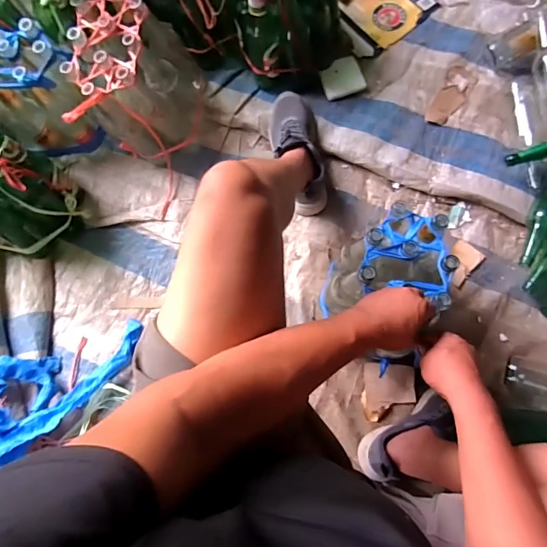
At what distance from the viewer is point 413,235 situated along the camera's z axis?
2.071 feet

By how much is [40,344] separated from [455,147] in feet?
3.370

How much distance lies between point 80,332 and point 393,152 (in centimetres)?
81.0

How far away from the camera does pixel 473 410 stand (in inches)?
17.31

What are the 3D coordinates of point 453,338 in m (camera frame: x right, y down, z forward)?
(0.247, 0.087, 0.514)

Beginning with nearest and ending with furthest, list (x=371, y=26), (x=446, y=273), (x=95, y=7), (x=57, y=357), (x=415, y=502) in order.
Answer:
(x=415, y=502) < (x=446, y=273) < (x=95, y=7) < (x=57, y=357) < (x=371, y=26)

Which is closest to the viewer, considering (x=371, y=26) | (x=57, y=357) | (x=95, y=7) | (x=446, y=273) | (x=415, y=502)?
(x=415, y=502)

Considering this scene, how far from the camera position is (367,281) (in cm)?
60.3

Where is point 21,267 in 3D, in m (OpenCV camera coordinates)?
(-0.562, -0.014, 0.922)

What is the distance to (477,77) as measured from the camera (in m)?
0.917

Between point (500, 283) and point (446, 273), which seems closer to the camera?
point (446, 273)

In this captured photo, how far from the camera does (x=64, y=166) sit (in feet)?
3.253

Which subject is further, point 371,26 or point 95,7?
point 371,26

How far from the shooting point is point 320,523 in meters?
0.273

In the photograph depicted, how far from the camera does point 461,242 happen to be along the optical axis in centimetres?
85.6

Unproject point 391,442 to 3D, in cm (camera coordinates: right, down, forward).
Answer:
(22.0, 30.9, 70.5)

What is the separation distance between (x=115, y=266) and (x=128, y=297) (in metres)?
0.079

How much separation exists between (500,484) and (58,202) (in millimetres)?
915

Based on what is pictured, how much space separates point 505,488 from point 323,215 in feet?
2.095

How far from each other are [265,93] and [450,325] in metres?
0.699

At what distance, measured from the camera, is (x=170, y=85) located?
83.7 cm

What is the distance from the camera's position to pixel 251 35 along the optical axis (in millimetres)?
813

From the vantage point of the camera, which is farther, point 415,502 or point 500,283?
point 500,283
